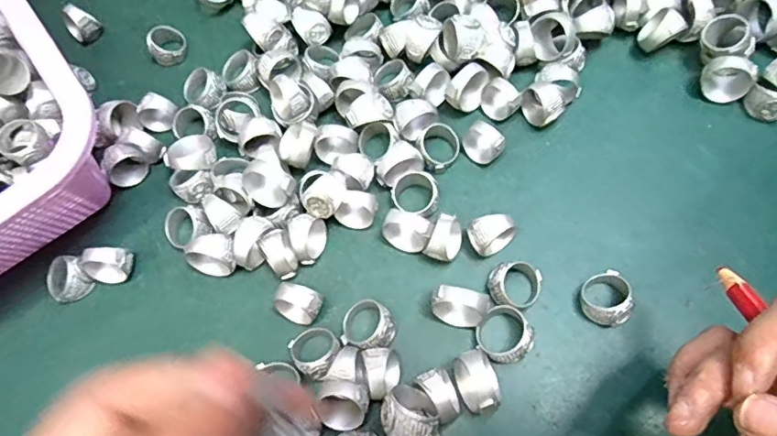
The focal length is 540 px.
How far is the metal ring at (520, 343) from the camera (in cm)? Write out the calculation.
Endpoints: (474, 334), (534, 334)
Actual size ≈ 2.9 cm
Apparent size = 534 - 474 = 60 px
Distance from the camera = focal length · actual size / apparent size = 540 · 2.9 / 60 = 26.1 cm
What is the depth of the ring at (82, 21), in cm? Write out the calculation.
Endpoints: (62, 9), (99, 36)
Actual size ≈ 3.2 cm
Apparent size = √((99 - 62)² + (36 - 9)²) = 46 px
Distance from the camera = focal length · actual size / apparent size = 540 · 3.2 / 46 = 37.6 cm
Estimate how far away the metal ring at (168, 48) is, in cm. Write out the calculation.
Endpoints: (166, 25), (166, 66)
Actual size ≈ 2.8 cm
Apparent size = 66 - 25 = 41 px
Distance from the camera = focal length · actual size / apparent size = 540 · 2.8 / 41 = 36.9 cm
